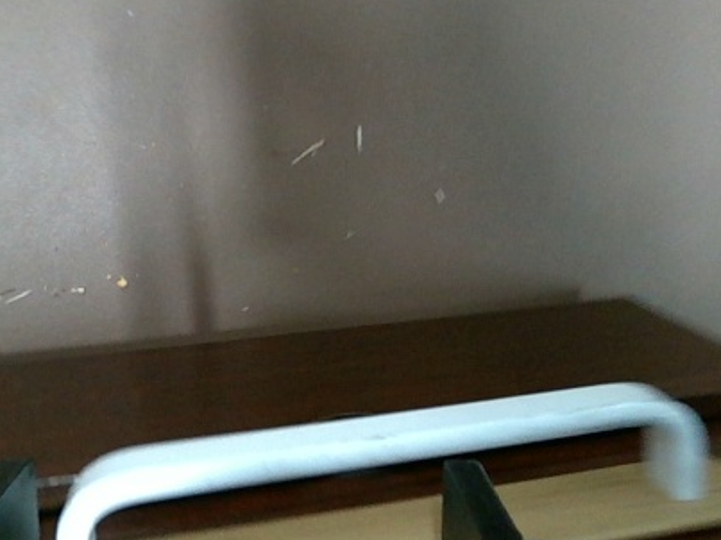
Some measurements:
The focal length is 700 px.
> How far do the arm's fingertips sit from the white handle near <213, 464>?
8mm.
